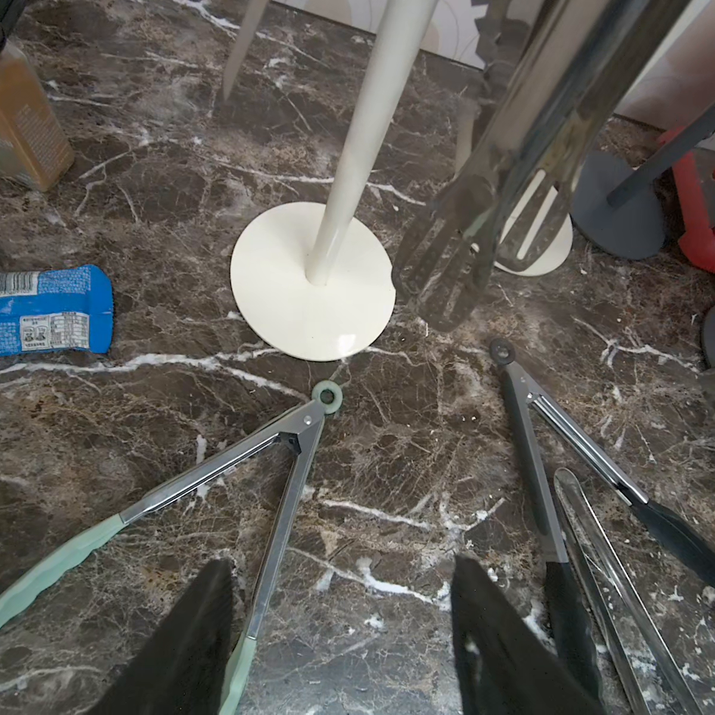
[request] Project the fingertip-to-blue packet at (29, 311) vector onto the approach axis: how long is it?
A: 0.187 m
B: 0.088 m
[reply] A
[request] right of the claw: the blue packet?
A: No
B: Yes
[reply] A
